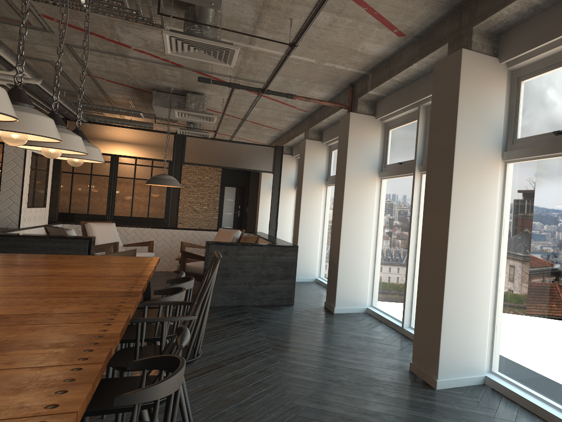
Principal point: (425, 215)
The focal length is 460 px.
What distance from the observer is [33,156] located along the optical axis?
6.22 meters

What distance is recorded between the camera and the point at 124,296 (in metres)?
2.37

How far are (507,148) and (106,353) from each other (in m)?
3.10

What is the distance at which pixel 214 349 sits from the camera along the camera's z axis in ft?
13.5

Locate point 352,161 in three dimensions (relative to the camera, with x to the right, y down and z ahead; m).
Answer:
(-0.99, -0.72, 6.09)

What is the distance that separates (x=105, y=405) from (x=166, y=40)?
10.9ft

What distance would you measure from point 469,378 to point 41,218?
22.7ft

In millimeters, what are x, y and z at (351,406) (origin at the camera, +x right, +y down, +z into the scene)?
(-501, 1299, 3104)

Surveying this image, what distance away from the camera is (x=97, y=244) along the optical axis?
23.8 ft

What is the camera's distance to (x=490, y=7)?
11.4 ft

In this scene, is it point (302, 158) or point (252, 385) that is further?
point (302, 158)

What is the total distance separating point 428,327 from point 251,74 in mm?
4411

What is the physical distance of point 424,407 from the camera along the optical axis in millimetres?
3173

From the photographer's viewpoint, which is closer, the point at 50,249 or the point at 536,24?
the point at 536,24

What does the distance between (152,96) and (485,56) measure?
20.3 ft

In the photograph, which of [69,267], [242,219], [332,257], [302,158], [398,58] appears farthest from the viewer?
[242,219]

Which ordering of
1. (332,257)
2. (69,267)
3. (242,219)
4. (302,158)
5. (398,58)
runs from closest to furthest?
1. (69,267)
2. (398,58)
3. (332,257)
4. (302,158)
5. (242,219)

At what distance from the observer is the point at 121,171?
32.1 feet

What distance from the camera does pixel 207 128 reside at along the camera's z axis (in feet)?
35.3

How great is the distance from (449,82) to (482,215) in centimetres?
112

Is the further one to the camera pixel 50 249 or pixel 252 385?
pixel 50 249

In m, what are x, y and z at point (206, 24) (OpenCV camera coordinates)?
(-1.81, -1.57, 3.74)

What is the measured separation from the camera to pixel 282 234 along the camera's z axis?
11.1 m
